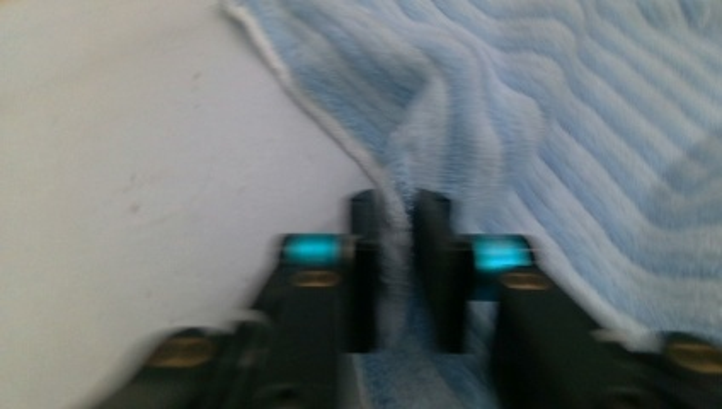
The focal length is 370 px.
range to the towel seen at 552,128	130 mm
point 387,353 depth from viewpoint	82 mm
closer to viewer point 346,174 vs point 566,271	point 566,271
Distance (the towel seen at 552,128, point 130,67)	166 mm
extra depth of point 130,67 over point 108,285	47 mm
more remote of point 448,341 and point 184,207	point 184,207
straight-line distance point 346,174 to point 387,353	63 mm
